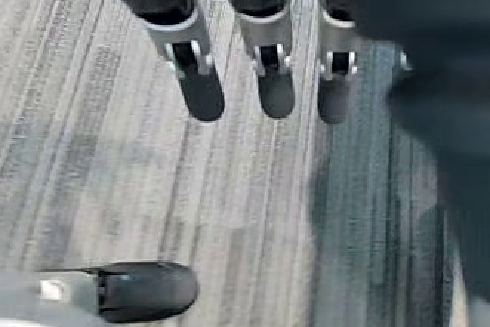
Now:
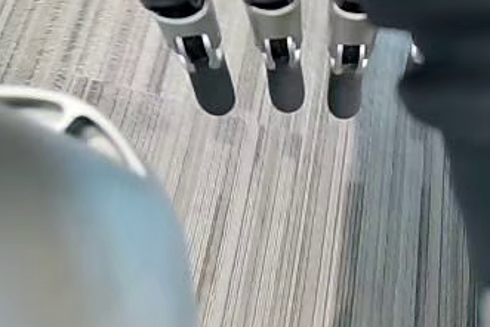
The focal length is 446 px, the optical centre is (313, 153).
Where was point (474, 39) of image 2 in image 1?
on the gripper
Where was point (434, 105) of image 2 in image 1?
on the gripper
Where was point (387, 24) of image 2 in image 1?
on the gripper
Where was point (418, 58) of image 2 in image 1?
on the gripper
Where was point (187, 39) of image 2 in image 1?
on the gripper
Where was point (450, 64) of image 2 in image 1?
on the gripper
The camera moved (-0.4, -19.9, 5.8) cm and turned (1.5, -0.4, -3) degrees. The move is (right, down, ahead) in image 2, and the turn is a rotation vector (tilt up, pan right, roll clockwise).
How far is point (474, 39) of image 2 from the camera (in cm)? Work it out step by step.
Same point in image 1: it moves with the camera, so can't triangulate
Depth ~ 6.1 cm
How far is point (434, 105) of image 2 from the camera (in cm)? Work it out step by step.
Same point in image 1: it moves with the camera, so can't triangulate
Depth ~ 6.7 cm
